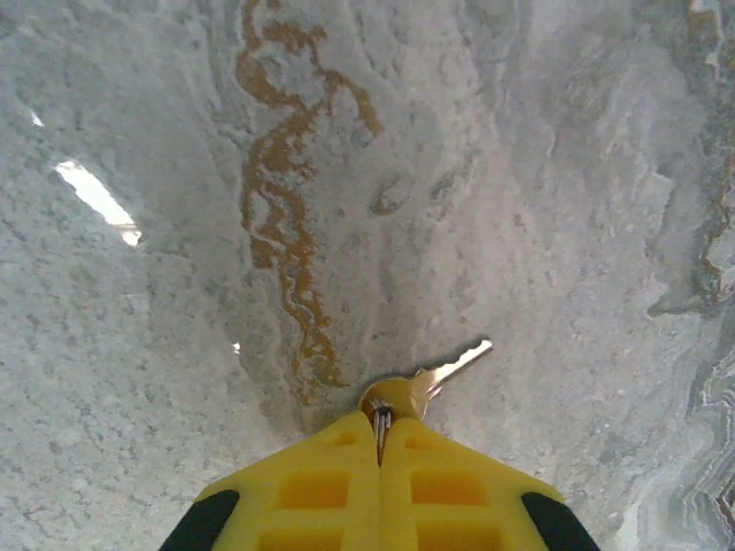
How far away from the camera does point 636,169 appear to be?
76 mm

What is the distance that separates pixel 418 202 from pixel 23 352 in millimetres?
69

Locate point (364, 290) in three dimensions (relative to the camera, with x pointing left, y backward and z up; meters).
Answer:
(0.001, -0.078, -0.003)

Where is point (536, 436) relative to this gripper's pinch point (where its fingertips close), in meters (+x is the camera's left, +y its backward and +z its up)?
(-0.037, -0.013, -0.003)

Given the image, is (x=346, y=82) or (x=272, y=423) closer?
(x=346, y=82)

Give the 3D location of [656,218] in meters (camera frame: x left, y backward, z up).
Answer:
(-0.052, -0.082, 0.011)

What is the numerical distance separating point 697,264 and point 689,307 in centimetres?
1.1

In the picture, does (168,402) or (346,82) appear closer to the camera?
(346,82)

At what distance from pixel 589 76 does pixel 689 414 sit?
0.092 metres

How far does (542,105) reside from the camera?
68mm

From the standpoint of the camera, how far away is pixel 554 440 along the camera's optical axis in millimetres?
108

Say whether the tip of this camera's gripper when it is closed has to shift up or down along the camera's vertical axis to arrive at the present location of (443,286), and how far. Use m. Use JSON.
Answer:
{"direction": "up", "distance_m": 0.033}

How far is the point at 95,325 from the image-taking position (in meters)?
0.073

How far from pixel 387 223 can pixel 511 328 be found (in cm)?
3.5

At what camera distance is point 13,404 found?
0.077 metres

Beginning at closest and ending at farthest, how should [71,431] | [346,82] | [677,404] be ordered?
[346,82]
[71,431]
[677,404]

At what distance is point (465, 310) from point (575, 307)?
0.023 m

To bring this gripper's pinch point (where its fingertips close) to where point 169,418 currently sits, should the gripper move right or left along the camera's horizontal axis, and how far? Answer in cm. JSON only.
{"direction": "left", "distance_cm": 4.0}

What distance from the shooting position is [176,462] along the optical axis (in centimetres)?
9.0

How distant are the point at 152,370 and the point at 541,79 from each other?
7.9 cm

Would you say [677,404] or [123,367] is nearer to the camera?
[123,367]

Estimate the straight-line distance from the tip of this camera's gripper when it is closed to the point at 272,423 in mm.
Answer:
22

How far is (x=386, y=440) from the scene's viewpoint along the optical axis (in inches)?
3.11

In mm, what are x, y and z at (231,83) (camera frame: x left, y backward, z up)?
(19, -59, 26)

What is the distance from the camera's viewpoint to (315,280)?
76 mm

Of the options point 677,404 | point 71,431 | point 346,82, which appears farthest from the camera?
point 677,404

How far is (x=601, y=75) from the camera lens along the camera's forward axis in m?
0.067
